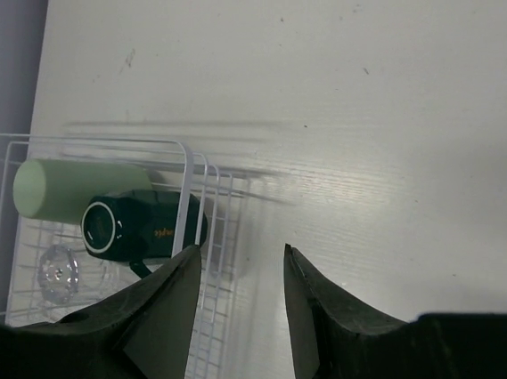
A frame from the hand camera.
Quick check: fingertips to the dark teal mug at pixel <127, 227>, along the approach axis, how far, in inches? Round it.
approx. 4 in
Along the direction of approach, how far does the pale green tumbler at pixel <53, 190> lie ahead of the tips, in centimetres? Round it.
approx. 15 cm
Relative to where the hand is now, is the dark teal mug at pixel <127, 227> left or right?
left
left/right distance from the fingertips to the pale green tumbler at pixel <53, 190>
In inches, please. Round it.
8 in left
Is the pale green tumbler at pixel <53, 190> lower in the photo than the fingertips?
no
